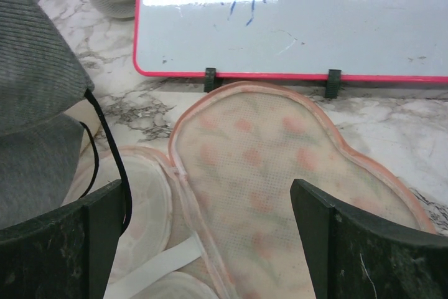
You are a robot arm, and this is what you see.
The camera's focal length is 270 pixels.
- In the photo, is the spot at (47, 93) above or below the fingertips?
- Above.
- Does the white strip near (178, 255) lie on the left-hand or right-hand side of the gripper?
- Left.
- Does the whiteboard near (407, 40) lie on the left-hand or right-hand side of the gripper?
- Right.
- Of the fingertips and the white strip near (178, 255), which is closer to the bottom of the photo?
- The white strip near (178, 255).
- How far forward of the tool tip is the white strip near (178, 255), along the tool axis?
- Roughly 0.019 meters.
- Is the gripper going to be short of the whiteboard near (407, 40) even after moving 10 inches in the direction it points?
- No.
